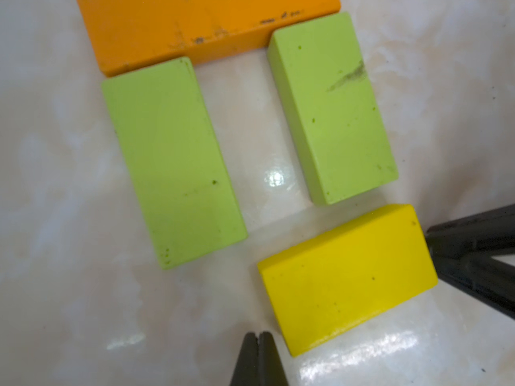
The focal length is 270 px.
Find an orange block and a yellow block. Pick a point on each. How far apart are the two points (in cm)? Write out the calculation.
Orange block: pixel (158, 13), depth ≈ 8.7 cm
Yellow block: pixel (357, 270), depth ≈ 9.1 cm
Gap in the image plane ≈ 10.3 cm
Depth gap = 9.1 − 8.7 = 0.4 cm
Distance = √(gap in the image plane² + depth gap²) = √(10.3² + 0.4²) = 10.3 cm
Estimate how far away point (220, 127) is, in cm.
10.3
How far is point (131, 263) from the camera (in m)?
0.10
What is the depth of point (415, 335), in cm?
11.2
